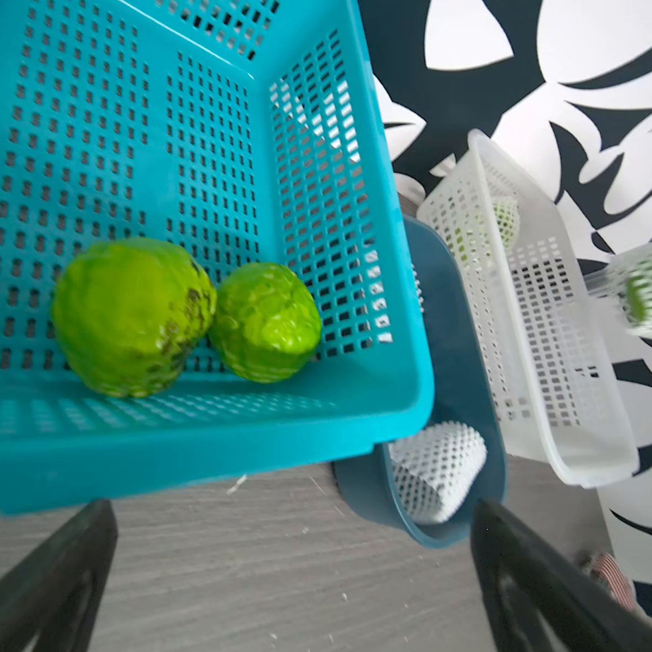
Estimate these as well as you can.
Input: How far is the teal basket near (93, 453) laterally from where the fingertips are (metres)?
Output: 0.054 metres to the left, more or less.
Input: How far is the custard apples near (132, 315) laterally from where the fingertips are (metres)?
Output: 0.064 metres to the left, more or less.
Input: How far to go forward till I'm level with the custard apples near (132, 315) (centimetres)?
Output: About 7.5 centimetres along the axis.
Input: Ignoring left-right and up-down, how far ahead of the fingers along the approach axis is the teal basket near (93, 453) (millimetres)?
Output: Still 12 millimetres.
